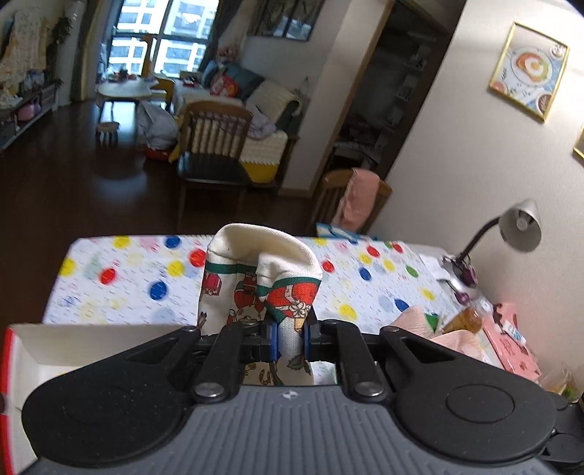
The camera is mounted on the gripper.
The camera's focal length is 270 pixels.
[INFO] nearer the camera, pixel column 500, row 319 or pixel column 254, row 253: Pixel column 254, row 253.
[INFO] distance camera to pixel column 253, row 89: 2.3 metres.
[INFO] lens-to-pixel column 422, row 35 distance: 2.1 metres.
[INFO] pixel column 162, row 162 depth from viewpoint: 2.2 metres.
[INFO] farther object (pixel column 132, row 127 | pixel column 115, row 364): Pixel column 132, row 127.
